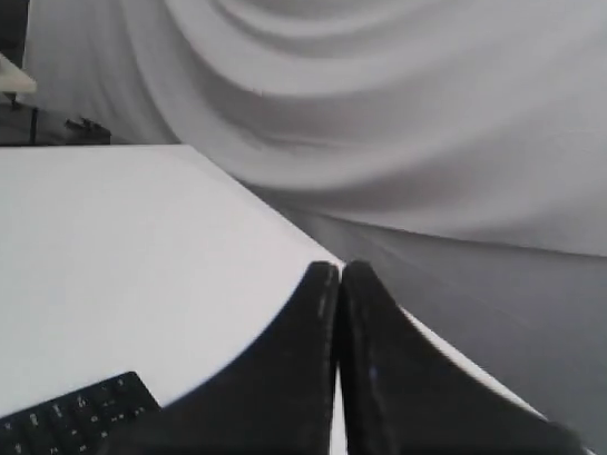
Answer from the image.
Query: What's the end-effector-frame vertical offset between the gripper's line and the keyboard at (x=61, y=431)?
Options: 0.282 m up | 0.282 m down
Result: 0.282 m down
Query: What direction, left or right, puts the gripper in line with the keyboard?
Options: right | left
Result: left
Query: Teleop check — nudging the hand 0.1 m forward, would it still be short of the keyboard?
Options: Yes | No
Result: Yes
